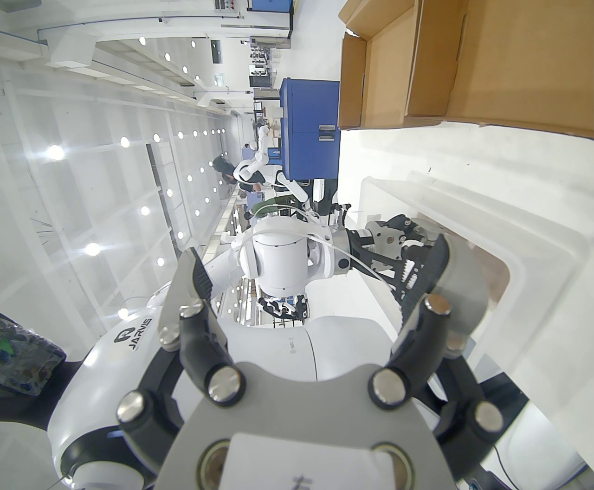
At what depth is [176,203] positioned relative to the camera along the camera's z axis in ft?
20.019

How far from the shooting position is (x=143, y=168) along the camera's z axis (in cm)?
489.9

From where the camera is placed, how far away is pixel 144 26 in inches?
135.23

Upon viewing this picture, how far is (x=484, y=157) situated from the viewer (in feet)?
0.925

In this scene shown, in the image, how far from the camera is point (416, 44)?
0.285 meters

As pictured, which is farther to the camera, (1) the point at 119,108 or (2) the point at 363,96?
(1) the point at 119,108

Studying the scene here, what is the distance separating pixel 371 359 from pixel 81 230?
4787mm

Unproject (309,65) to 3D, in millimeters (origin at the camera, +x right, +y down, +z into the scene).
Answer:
(92, -2838, 3704)

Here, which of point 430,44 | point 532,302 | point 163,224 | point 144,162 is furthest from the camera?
point 163,224

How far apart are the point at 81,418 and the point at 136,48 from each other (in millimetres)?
6319

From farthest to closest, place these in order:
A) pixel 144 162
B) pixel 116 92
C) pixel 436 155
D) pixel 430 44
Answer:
1. pixel 144 162
2. pixel 116 92
3. pixel 436 155
4. pixel 430 44

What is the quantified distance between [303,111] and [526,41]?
4.399ft

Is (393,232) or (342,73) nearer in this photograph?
(393,232)

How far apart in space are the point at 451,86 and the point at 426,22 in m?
0.090

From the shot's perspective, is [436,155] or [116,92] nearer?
[436,155]

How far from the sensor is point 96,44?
3.608m

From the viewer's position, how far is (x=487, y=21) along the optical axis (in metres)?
0.247

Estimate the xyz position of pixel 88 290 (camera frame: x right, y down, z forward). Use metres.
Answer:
(-3.545, 0.963, 3.381)

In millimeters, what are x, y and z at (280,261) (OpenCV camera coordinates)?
(-30, 37, 294)

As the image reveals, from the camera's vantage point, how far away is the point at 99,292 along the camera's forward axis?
3.607 metres

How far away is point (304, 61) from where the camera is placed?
3.962 metres

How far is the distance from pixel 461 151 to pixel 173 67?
7.317 m

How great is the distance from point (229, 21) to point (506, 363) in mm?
5917
